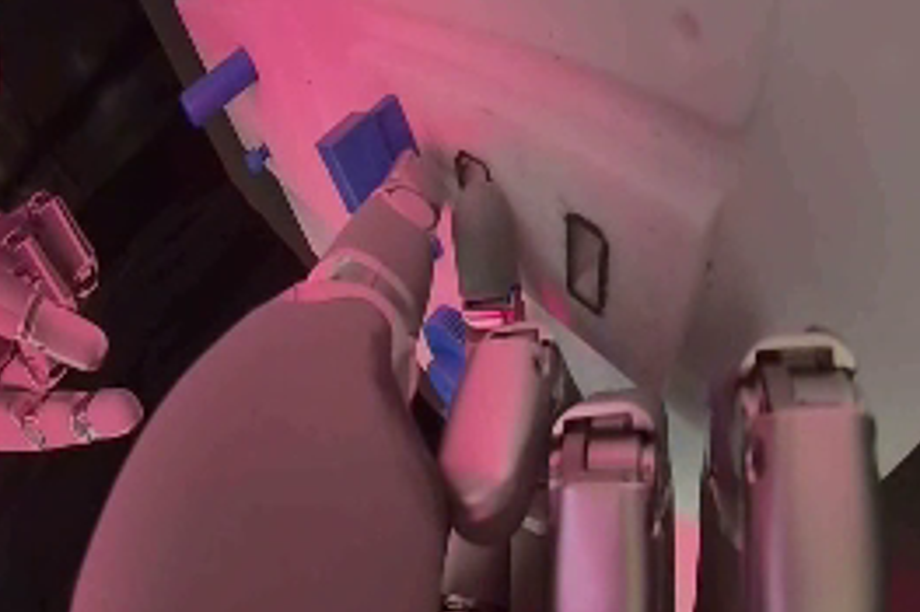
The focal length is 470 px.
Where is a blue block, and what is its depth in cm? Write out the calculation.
Pixel: (362, 152)
Endpoints: (333, 177), (399, 115)
Span in the image = sqrt((399 - 333)^2 + (177 - 115)^2) = 91 px
Physical span: about 2.6 cm
Depth = focal length * physical span / span in the image = 470 * 2.6 / 91 = 13.4 cm
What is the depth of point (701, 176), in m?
0.07
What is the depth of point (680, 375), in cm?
10.4
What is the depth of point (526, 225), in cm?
11.9
